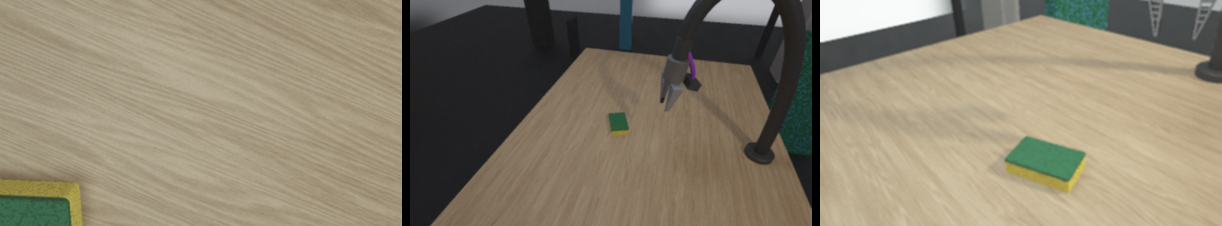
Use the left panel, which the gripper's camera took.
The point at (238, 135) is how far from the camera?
It's roughly 28.1 centimetres from the lens.

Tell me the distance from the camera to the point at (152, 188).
Roughly 29.7 centimetres from the viewpoint.

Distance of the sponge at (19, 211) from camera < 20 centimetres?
no

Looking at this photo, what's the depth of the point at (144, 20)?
26.0 centimetres or so.

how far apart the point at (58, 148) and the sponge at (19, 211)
About 4.6 centimetres, straight-line.

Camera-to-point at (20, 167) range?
About 29.6 centimetres.

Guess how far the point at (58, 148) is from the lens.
I'd say 29.0 centimetres.

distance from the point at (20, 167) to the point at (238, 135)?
They're about 15.0 centimetres apart.

